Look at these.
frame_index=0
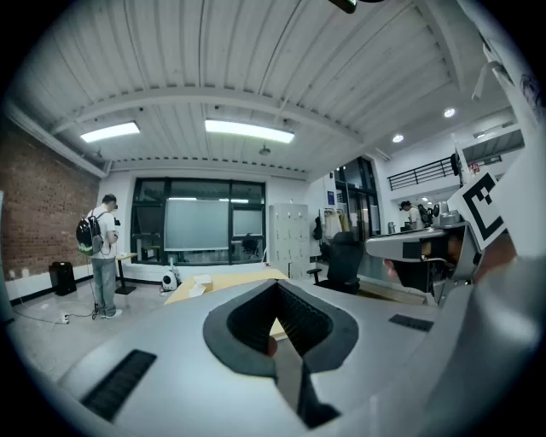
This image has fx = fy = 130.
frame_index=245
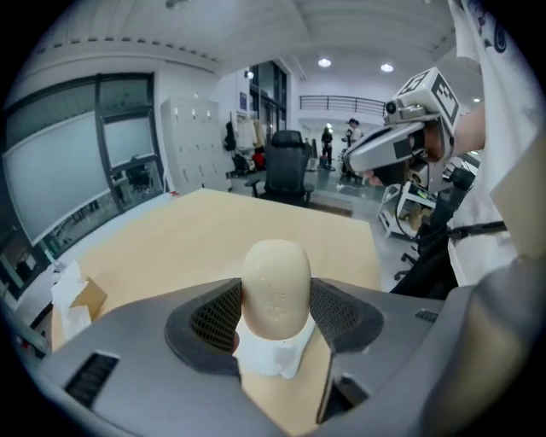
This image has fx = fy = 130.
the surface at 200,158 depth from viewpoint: 1.74 m.
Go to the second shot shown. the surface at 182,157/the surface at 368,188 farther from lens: The surface at 368,188.
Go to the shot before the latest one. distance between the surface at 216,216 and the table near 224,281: 2.25 m.
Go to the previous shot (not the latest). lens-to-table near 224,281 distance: 1.06 m.
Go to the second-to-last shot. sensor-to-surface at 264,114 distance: 1.57 m.
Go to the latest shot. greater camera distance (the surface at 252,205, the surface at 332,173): The surface at 332,173.
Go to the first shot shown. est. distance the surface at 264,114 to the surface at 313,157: 1.60 m.
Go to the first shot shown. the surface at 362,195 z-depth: 5.10 m.
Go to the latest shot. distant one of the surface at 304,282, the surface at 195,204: The surface at 195,204.
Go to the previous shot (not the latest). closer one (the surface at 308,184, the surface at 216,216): The surface at 216,216.
